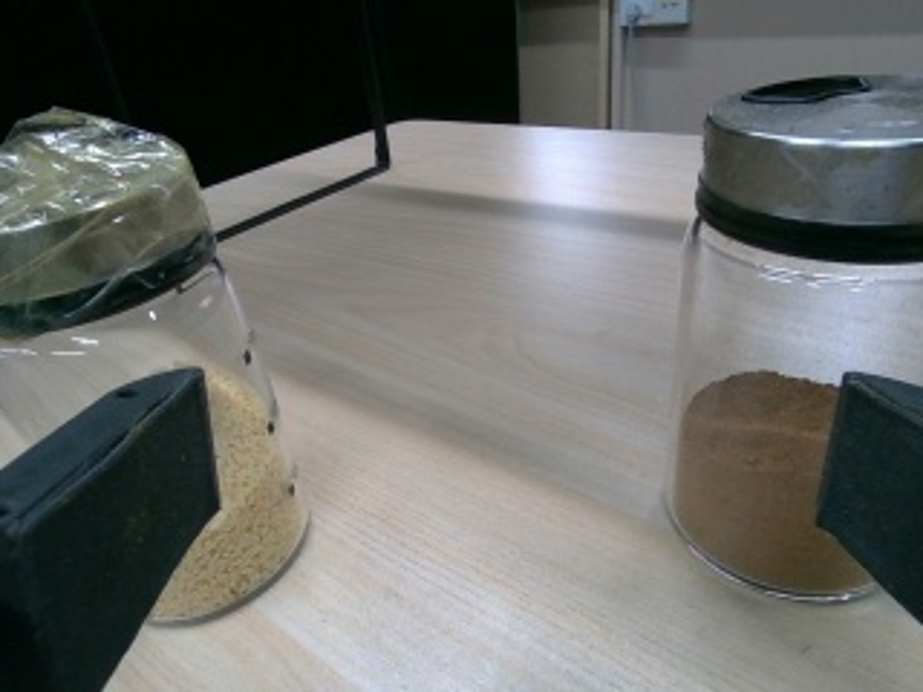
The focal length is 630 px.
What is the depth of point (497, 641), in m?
0.15
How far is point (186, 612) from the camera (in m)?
0.16
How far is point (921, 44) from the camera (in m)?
1.25
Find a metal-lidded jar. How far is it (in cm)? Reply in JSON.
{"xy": [869, 171], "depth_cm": 9.8}
